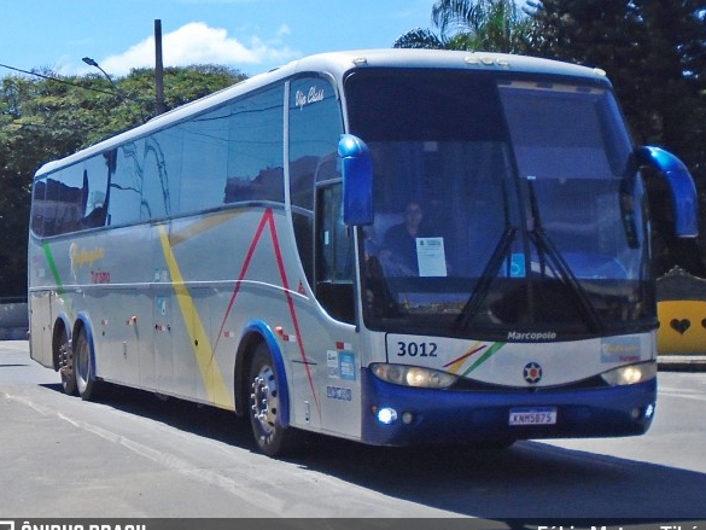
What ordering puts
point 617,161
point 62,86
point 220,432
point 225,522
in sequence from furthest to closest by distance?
point 62,86
point 220,432
point 617,161
point 225,522

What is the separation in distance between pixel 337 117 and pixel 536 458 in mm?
3769

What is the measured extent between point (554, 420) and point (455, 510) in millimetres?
1163

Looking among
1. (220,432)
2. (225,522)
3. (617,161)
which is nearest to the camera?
(225,522)

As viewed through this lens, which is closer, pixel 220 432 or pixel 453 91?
pixel 453 91

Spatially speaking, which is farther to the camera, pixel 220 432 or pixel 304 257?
pixel 220 432

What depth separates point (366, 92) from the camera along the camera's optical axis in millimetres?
9948

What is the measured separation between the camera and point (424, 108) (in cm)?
986

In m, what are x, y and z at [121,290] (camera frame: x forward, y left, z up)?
(16.31, 2.99, -0.33)

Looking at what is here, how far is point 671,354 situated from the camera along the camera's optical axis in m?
24.9

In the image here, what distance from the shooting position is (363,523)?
847 cm

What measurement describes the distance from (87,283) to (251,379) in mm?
6516

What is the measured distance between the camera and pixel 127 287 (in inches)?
632

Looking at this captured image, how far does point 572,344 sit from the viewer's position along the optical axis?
9.58 m

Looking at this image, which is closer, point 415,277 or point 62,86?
point 415,277

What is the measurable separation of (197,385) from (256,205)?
2.61m

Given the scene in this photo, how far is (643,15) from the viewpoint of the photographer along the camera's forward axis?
3585cm

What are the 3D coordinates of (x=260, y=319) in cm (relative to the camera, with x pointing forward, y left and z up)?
(1168, 86, -50)

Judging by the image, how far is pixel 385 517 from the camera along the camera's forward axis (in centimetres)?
870

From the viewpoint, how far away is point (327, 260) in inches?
400

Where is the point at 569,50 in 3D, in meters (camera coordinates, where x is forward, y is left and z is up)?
(37.04, -6.34, 6.30)

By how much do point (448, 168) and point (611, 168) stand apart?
4.66ft

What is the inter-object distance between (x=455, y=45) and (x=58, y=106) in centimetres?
2077
